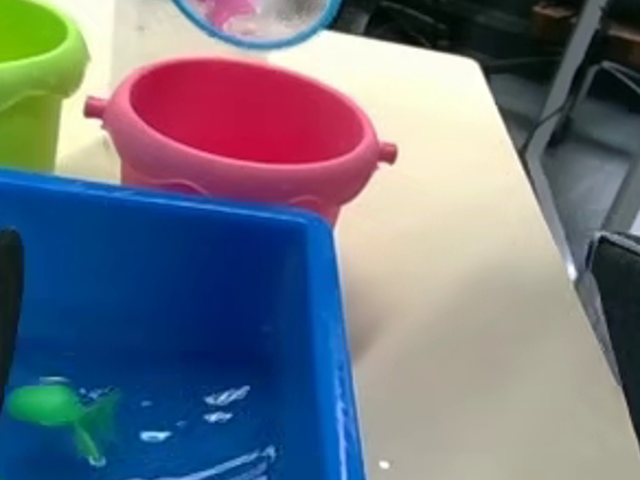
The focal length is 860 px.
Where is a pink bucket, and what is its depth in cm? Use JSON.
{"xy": [253, 132], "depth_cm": 42.0}
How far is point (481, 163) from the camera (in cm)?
58.9
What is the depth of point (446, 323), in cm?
42.3
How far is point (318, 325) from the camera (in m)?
0.270
